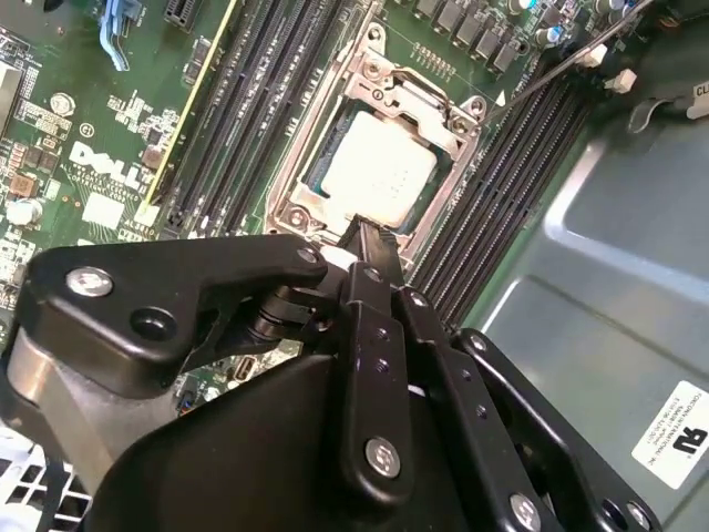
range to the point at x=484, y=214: 21 cm
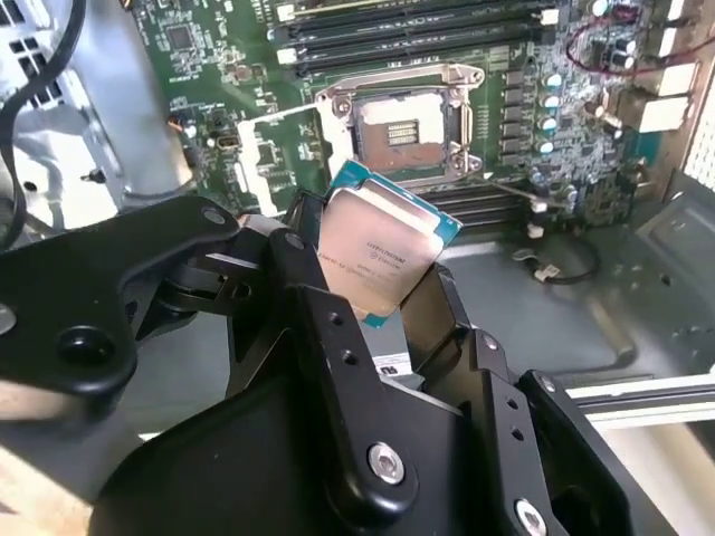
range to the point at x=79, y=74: 27 cm
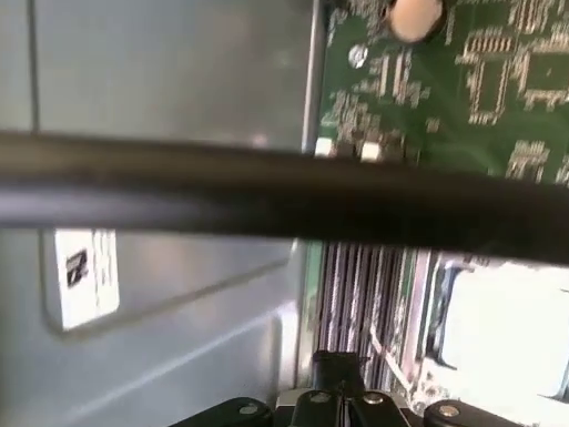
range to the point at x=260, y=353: 20 cm
